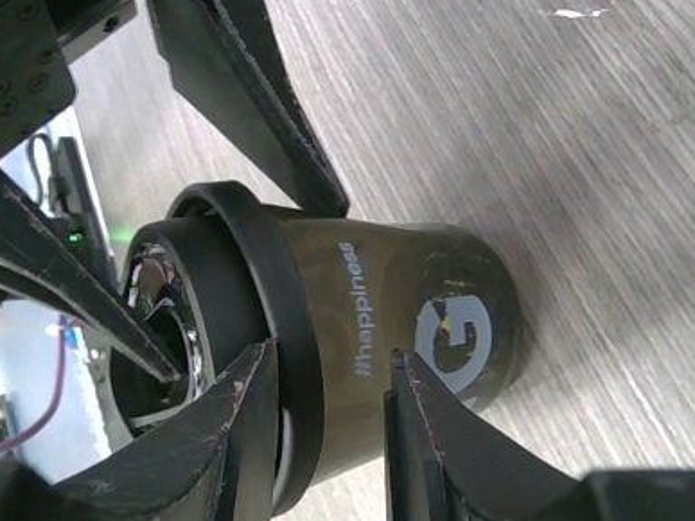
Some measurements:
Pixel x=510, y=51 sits 8.6 in from the camera.
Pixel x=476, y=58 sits 9.1 in from the camera.
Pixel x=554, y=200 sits 8.2 in from the camera.
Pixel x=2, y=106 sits 7.3 in from the camera.
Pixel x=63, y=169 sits 22.8 in from the camera.
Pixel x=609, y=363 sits 7.7 in from the camera.
